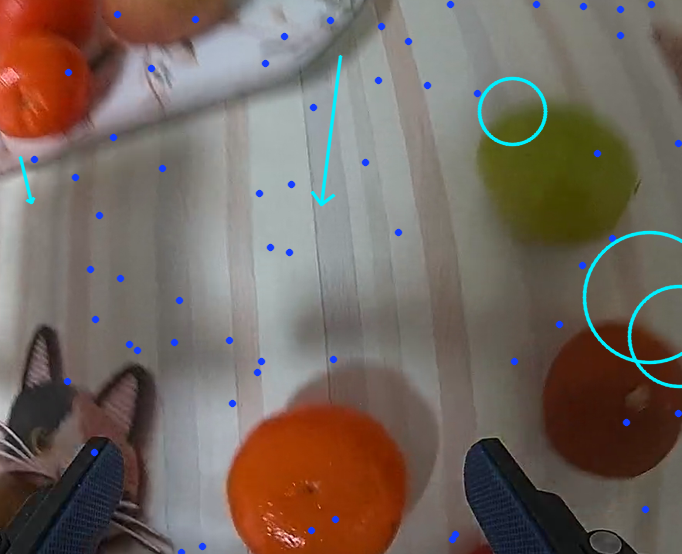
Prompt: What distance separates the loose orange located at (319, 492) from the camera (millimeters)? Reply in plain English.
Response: 138 mm or so.

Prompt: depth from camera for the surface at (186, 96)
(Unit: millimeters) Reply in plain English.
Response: It's about 222 mm away.

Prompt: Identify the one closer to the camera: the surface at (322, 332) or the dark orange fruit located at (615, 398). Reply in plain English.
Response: The dark orange fruit located at (615, 398), by the look of it.

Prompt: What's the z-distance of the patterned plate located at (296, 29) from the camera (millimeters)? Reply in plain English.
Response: 219 mm.

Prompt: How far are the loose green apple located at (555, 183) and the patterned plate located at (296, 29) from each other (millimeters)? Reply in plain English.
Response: They're about 150 mm apart.

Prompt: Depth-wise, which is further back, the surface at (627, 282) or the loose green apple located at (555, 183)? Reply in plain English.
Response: The more distant is the surface at (627, 282).

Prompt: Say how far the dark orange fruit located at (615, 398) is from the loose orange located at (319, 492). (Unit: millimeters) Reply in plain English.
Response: approx 97 mm

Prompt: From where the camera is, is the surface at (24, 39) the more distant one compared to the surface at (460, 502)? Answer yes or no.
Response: Yes.

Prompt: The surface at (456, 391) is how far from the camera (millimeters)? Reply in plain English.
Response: Depth: 178 mm.

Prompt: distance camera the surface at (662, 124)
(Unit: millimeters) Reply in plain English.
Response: The camera is 183 mm from the surface at (662, 124).

